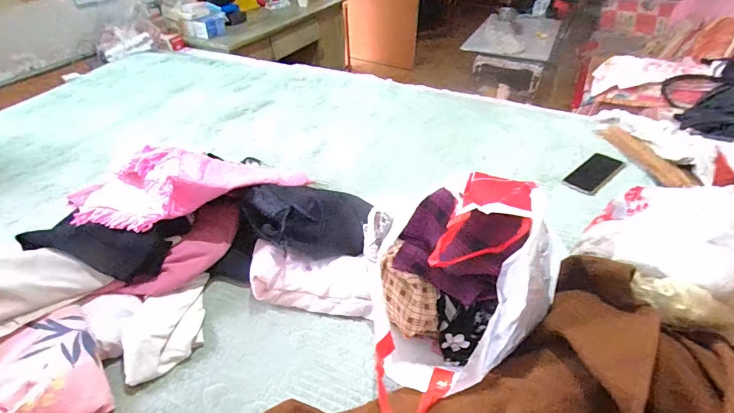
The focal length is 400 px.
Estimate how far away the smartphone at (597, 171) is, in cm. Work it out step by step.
Opposite edges: (562, 181), (625, 164)
Actual size parallel to the image plane ≈ 15.9 cm
Size in the image = √((625 − 562)² + (181 − 164)²) = 65 px
Distance = focal length × actual size / size in the image = 400 × 15.9 / 65 = 97.8 cm
